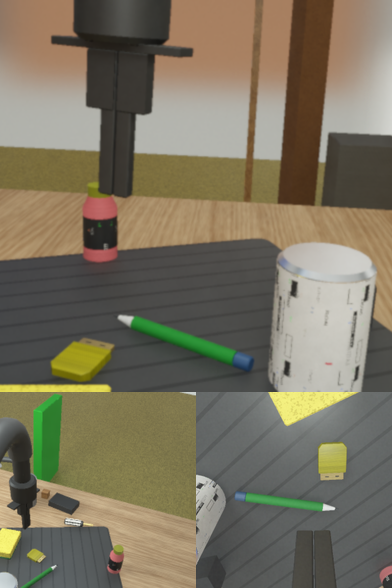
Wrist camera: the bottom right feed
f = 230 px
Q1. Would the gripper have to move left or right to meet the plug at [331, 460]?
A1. Going by the photo, right.

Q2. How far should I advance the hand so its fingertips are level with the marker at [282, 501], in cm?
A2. Roughly 14 cm ahead of the tips.

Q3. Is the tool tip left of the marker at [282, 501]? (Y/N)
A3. N.

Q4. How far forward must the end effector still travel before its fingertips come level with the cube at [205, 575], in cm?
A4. 11 cm or so.

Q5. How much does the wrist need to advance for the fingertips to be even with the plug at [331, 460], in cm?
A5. 15 cm more.

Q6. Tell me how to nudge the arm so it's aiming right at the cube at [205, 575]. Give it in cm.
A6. The move is 16 cm left and 17 cm down.

